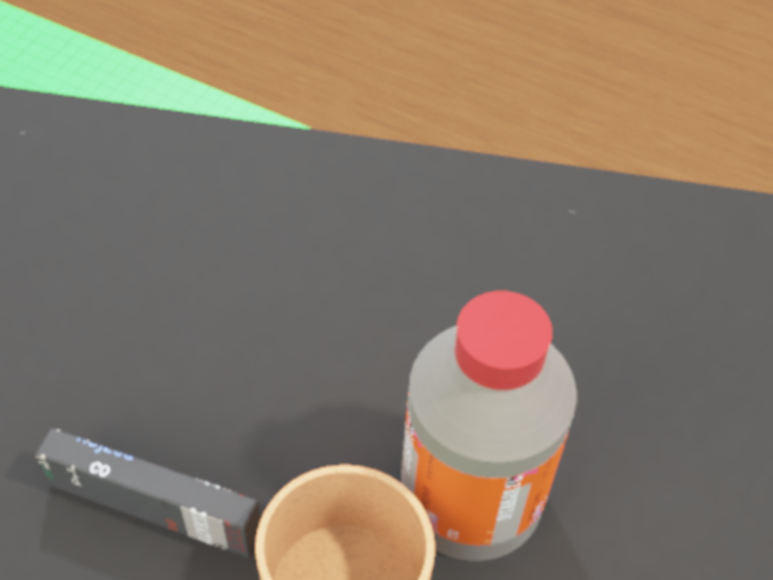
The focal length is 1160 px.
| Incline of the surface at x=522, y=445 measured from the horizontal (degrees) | 56° |
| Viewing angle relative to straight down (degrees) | 37° |
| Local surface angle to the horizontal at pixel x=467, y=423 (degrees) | 56° |
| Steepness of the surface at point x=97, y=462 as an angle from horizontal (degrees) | 0° |
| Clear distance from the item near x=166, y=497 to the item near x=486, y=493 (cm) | 6 cm |
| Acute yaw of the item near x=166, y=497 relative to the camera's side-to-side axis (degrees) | 20° |
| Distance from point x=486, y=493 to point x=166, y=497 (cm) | 12 cm |
